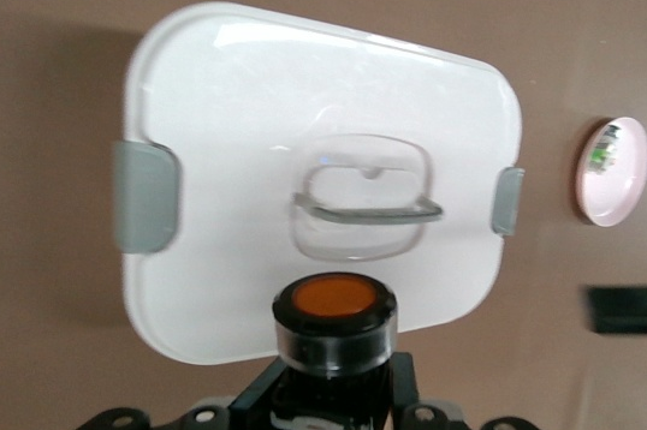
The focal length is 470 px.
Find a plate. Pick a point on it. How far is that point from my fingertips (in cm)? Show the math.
Where the fingertips would meet: at (340, 393), depth ≈ 16.4 cm
Plate: at (612, 169), depth ≈ 77.5 cm
Forward = object depth - fingertip depth = 77.5 - 16.4 = 61.1 cm
Right of the fingertips ≈ 41.7 cm
Down from the fingertips ≈ -14.2 cm
Straight-line distance = √(forward² + right² + down²) = √(61.1² + 41.7² + (-14.2)²) = 75.3 cm
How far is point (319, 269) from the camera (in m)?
0.345
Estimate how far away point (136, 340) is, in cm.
43.5
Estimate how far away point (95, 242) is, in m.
0.398
